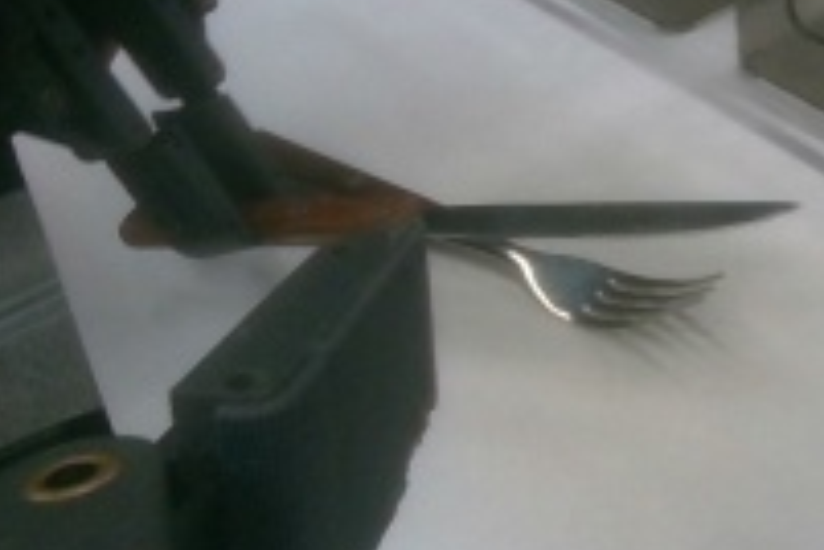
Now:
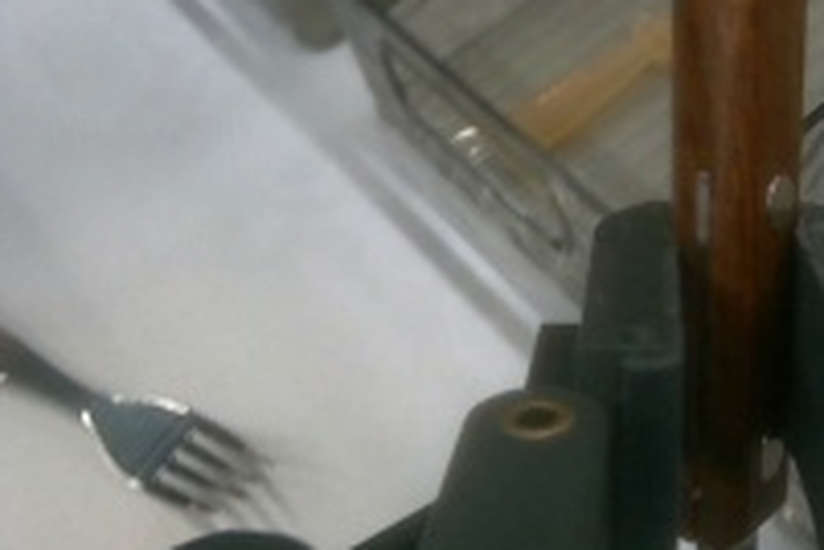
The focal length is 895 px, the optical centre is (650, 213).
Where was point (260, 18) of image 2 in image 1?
[619, 14]
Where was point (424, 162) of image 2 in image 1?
[793, 99]
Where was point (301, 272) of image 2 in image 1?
[692, 173]
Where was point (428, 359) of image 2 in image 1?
out of view
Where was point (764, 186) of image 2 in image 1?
moved
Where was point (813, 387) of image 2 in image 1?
on the gripper
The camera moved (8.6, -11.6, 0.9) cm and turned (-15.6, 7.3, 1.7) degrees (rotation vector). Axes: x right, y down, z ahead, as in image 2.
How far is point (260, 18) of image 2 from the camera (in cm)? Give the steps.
In image 1: (619, 14)
Lens distortion: small
Without the rotation = (619, 14) rotated by (15.6, -7.3, -1.7) degrees = (483, -268)
Disparity in y = -268 - 18 = -286 px
Pixels from centre = -268 - 213 = -481 px
Depth = (focal length * move down - pixels from centre * move ahead) / disparity = (895 * (-11.6) - (-481) * 0.9) / (-286) = (-10382 - (-432.9)) / (-286) = -9949.1 / (-286) = 34.8 cm
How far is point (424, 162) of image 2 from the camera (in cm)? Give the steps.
In image 1: (793, 99)
Lens distortion: small
Without the rotation = (793, 99) rotated by (15.6, -7.3, -1.7) degrees = (676, -164)
Disparity in y = -164 - 162 = -326 px
Pixels from centre = -164 - 213 = -377 px
Depth = (focal length * move down - pixels from centre * move ahead) / disparity = (895 * (-11.6) - (-377) * 0.9) / (-326) = (-10382 - (-339.3)) / (-326) = -10042.7 / (-326) = 30.8 cm
